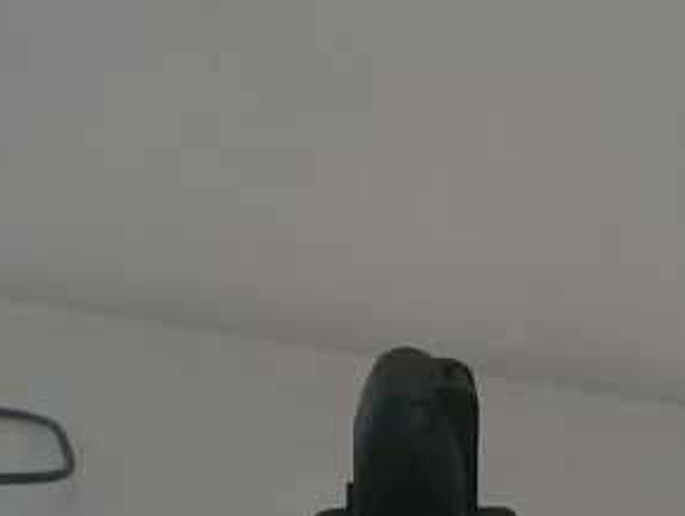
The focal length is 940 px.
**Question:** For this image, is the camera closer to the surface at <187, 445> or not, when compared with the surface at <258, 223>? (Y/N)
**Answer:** Y

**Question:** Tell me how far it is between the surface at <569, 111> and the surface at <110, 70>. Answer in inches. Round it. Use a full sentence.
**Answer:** A straight line from the surface at <569, 111> to the surface at <110, 70> would be 12 inches long.

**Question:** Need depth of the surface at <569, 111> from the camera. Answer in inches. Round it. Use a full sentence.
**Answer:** The surface at <569, 111> has a depth from the camera of 22 inches.

